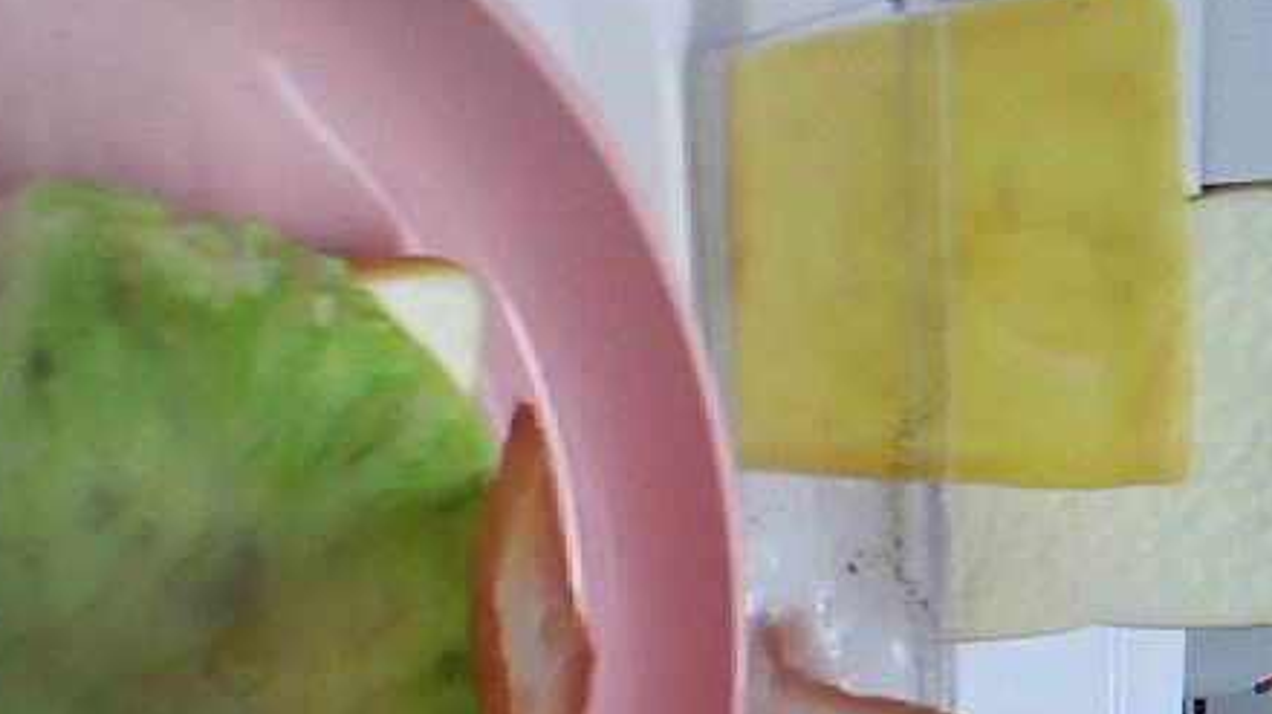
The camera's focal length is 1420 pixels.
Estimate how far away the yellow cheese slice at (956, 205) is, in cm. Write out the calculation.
Physical size: about 7.8 cm
Edges: (952, 11), (963, 479)
Size in the image = sqrt((963 - 952)^2 + (479 - 11)^2) = 468 px
Distance = focal length * physical size / size in the image = 1420 * 7.8 / 468 = 23.7 cm
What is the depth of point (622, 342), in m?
0.21
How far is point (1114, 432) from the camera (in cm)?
23.9
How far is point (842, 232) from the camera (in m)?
0.26
